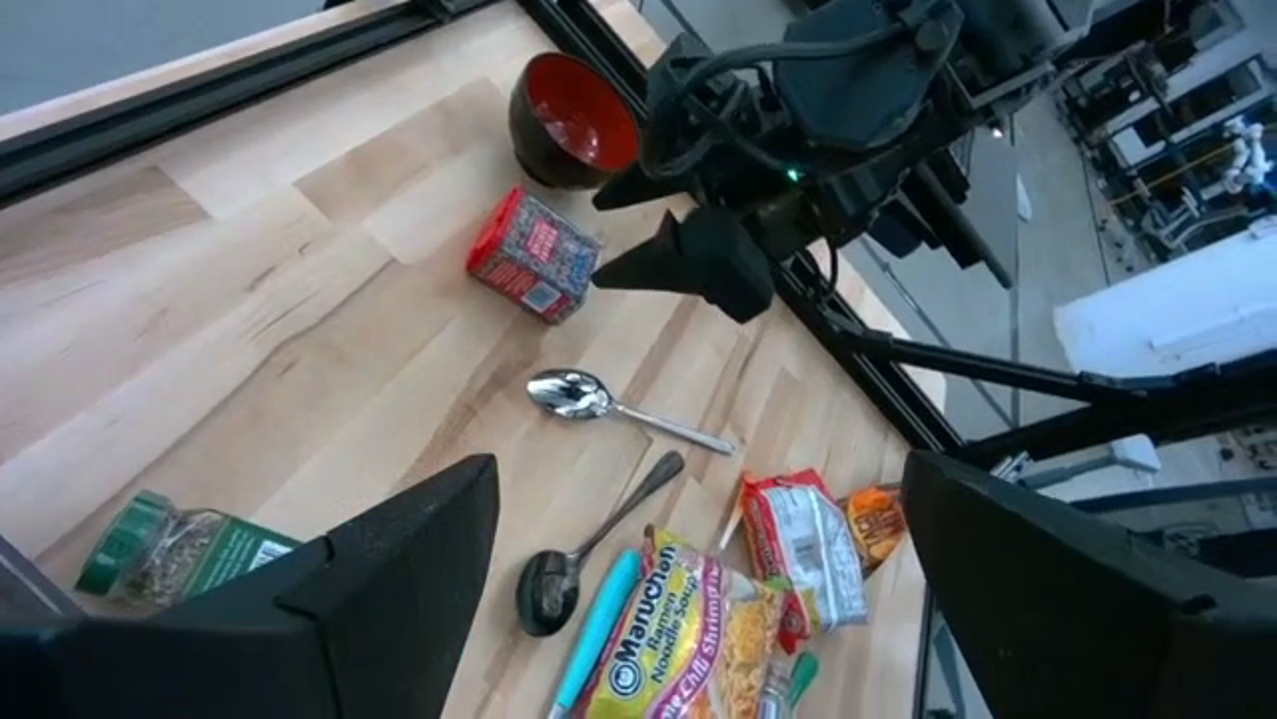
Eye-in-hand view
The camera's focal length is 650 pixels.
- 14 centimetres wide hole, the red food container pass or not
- yes
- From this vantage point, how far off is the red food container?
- 45.5 centimetres
